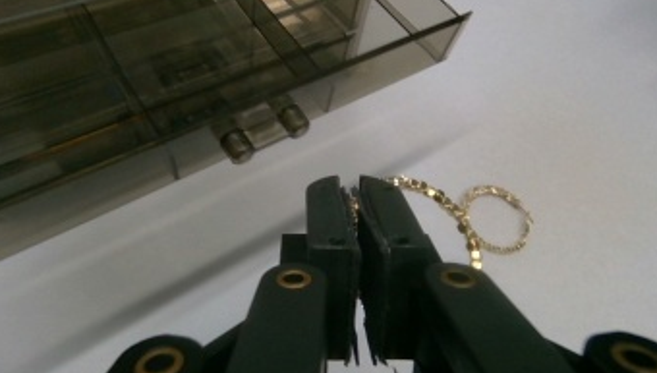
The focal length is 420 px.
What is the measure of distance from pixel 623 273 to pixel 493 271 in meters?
0.082

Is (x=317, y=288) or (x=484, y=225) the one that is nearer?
(x=317, y=288)

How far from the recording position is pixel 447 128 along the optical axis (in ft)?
0.956

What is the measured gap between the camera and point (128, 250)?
0.211 meters

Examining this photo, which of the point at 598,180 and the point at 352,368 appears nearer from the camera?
the point at 352,368

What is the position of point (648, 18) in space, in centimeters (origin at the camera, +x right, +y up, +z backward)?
(29.7, 15.7, -40.5)

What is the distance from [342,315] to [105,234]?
0.585 feet

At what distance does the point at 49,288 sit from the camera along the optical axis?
0.638 ft

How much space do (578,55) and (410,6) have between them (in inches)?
8.66

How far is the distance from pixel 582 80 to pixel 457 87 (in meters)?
0.111

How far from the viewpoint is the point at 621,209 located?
279mm

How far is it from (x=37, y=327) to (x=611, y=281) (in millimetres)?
305

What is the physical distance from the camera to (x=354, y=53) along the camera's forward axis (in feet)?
0.900

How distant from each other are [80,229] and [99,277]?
3.0cm

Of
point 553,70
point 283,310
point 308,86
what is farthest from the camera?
point 553,70

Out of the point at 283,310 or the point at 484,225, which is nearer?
the point at 283,310

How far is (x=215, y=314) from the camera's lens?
0.664ft

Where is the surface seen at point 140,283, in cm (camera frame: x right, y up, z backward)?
(-9.4, -4.8, -20.4)

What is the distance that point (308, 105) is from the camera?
17.2 cm

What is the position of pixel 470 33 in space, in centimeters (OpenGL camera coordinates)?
(11.6, 12.6, -35.1)

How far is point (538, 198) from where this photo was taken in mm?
273

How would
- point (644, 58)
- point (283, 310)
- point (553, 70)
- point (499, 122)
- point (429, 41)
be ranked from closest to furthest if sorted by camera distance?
point (283, 310)
point (429, 41)
point (499, 122)
point (553, 70)
point (644, 58)

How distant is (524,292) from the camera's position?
0.777ft
